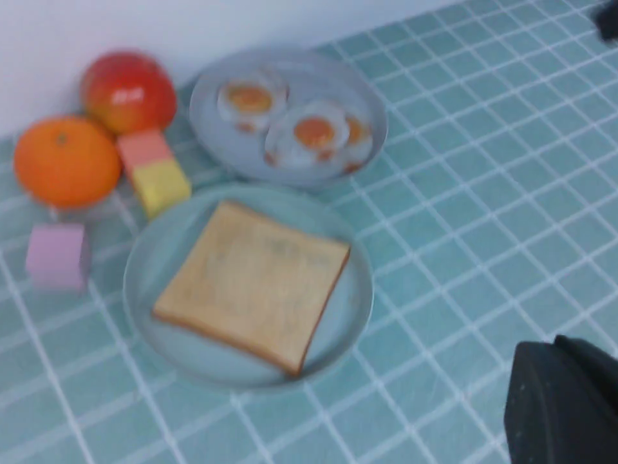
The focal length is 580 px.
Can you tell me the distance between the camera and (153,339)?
0.419 metres

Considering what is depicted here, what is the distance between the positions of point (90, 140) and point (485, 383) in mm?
360

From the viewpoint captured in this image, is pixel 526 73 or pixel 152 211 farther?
pixel 526 73

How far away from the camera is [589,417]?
0.292 ft

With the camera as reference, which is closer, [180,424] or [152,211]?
[180,424]

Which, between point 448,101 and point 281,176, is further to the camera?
point 448,101

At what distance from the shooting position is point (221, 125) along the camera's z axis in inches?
22.36

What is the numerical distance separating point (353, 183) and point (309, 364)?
198mm

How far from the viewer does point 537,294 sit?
504 mm

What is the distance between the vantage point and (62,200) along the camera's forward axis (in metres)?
0.461

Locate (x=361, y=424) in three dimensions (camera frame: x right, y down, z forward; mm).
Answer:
(37, 136, 410)

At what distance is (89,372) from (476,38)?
599 mm

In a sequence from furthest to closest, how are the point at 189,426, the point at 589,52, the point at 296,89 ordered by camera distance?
the point at 589,52 → the point at 296,89 → the point at 189,426

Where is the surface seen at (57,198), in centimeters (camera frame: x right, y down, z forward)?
(-19.4, -2.6, 45.7)

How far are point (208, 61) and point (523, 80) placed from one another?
1.231 feet

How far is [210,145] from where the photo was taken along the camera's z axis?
0.544 metres

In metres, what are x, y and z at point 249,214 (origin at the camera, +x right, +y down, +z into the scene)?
(-0.049, -0.015, 0.478)

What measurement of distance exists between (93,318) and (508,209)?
0.386 metres

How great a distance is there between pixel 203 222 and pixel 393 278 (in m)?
0.167

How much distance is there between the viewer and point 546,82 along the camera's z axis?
2.297 feet

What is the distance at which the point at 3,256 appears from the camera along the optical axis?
0.451 meters

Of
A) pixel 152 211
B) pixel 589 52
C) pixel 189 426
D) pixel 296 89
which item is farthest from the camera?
pixel 589 52

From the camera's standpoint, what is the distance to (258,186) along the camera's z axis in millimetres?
506
